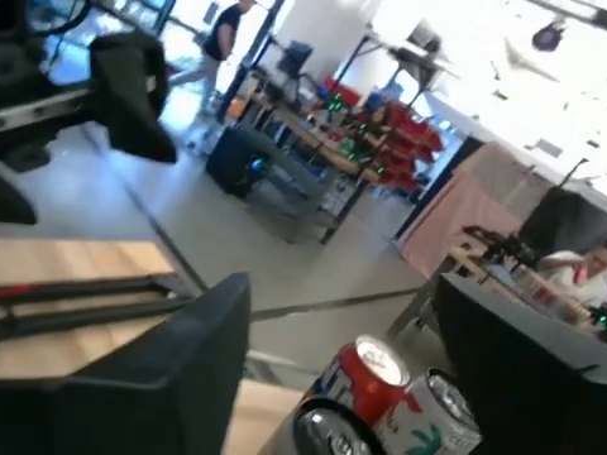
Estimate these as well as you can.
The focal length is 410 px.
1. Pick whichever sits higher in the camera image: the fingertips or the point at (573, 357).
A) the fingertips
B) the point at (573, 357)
A)
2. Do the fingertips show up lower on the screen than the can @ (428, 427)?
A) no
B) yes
A)
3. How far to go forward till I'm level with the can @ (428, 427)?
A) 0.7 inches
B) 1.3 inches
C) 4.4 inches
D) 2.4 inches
C)
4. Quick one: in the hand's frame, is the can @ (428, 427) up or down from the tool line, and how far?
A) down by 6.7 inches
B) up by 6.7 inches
A)
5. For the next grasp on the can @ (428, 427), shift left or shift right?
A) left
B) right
B)
